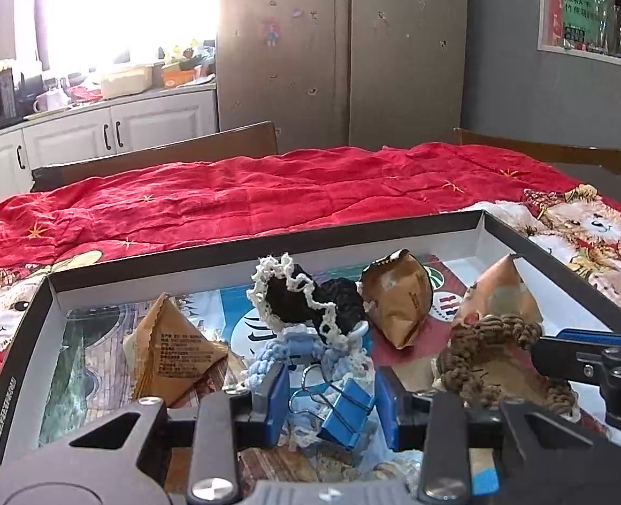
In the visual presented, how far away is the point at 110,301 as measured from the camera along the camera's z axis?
0.231 m

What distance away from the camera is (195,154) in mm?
686

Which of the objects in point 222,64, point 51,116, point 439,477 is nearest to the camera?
point 439,477

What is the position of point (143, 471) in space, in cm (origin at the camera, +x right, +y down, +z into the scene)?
(-3.4, 4.2, 6.5)

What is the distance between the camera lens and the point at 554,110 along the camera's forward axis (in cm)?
102.3

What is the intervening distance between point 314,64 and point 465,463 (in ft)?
4.417

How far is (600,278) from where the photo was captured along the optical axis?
24.9 cm

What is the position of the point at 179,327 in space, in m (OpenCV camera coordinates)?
(-0.059, 0.033, 0.171)

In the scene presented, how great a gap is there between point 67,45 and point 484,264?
7.473 feet

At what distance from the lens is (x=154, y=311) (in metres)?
0.164

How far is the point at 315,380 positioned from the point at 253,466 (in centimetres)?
4.8

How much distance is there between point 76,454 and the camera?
0.062 meters

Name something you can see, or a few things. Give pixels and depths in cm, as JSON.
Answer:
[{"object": "blue binder clip", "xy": [346, 414], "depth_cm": 14.0}, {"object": "black-rimmed tray", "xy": [4, 382], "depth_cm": 13.8}]

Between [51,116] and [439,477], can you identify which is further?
[51,116]

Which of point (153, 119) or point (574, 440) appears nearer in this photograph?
point (574, 440)

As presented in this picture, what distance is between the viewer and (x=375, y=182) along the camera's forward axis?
1.487ft

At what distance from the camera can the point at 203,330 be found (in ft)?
0.714

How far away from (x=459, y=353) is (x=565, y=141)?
115.7 centimetres
